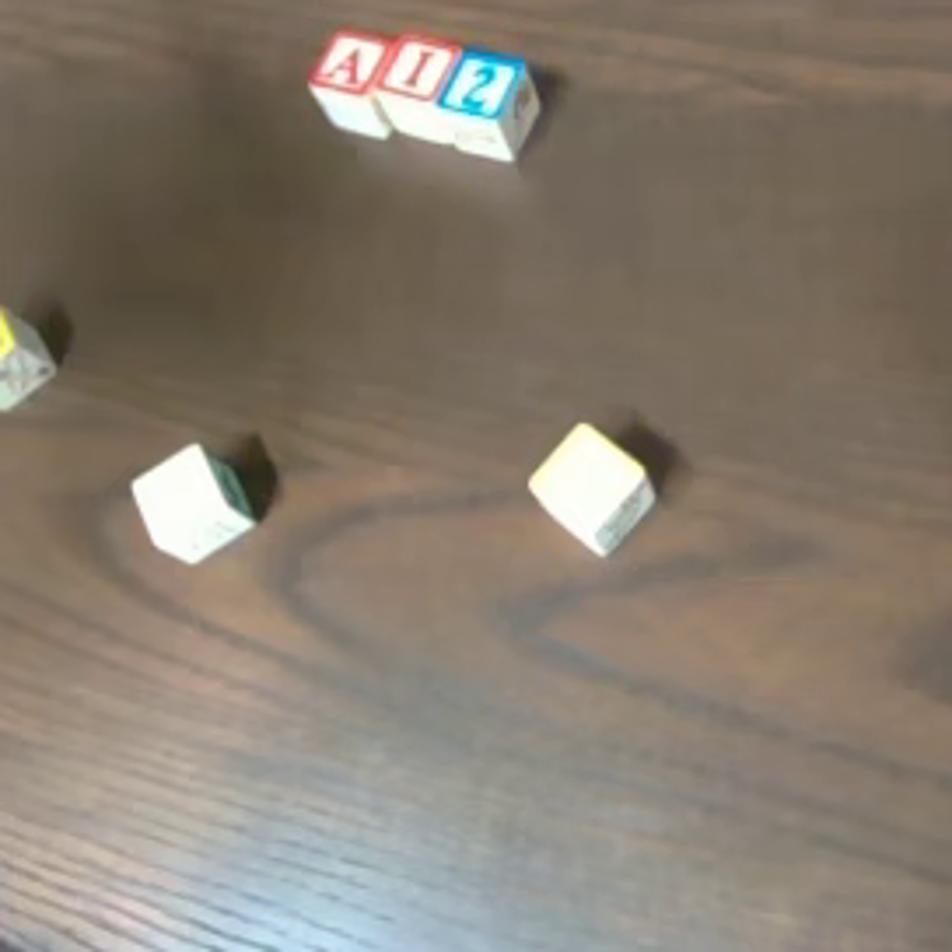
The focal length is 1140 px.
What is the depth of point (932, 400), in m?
0.398
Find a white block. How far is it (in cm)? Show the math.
Position in the image: (194, 509)
Endpoints: (150, 531), (236, 477)
Apparent size = sqrt((236 - 150)^2 + (531 - 477)^2) = 102 px
Physical size ≈ 3.7 cm
Distance = focal length * physical size / apparent size = 1140 * 3.7 / 102 = 41.4 cm
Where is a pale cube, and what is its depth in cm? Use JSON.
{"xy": [1, 358], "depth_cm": 47.3}
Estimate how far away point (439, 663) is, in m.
0.407
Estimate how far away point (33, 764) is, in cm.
43.3
